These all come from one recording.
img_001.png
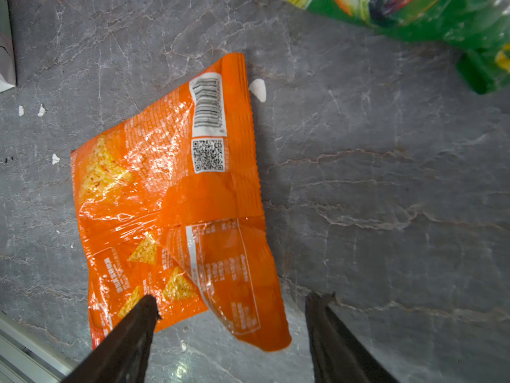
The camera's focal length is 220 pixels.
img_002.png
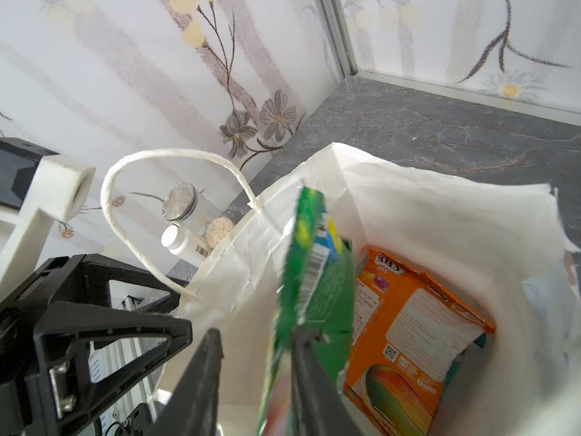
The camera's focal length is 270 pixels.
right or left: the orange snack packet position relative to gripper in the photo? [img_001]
left

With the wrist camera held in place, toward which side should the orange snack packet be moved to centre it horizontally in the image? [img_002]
left

